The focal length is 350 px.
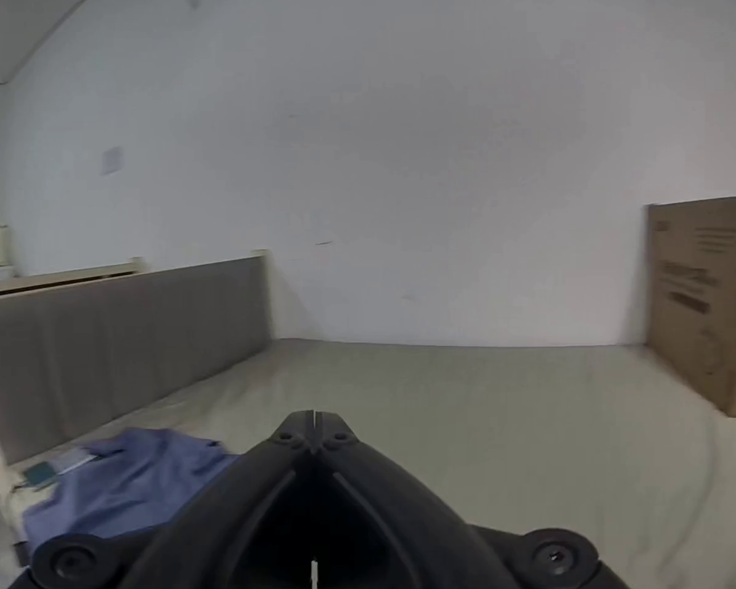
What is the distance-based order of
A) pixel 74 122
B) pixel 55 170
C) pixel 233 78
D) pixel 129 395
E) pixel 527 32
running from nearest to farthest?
pixel 129 395 → pixel 527 32 → pixel 233 78 → pixel 74 122 → pixel 55 170

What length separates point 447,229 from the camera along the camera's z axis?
1231mm

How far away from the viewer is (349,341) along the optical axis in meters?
1.431

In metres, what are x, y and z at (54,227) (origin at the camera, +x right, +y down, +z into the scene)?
(-2.433, -0.492, 1.957)

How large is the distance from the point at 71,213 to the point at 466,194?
8.374 ft

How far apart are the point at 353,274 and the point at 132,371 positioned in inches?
33.96

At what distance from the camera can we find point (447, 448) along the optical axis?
0.643 m

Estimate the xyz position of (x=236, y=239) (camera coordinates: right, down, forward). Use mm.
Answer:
(-585, -244, 1477)

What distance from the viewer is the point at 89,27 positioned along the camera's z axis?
1.558 metres

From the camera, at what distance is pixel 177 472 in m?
0.525

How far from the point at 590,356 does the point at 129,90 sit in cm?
261.2

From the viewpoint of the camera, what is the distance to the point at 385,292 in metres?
1.336

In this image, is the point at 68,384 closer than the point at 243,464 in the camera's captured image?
No

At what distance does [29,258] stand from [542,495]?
3876mm

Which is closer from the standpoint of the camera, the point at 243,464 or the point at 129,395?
the point at 243,464

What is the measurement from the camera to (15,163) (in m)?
2.094

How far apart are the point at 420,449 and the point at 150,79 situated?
7.102ft

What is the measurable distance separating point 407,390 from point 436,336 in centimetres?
43.2

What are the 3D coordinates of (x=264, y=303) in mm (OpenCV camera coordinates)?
(-419, 41, 1389)

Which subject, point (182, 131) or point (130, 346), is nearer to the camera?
point (130, 346)

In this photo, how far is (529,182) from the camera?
3.683 feet

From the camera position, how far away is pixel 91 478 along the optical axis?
0.423 meters

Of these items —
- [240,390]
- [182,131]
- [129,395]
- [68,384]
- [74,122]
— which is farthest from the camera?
[74,122]
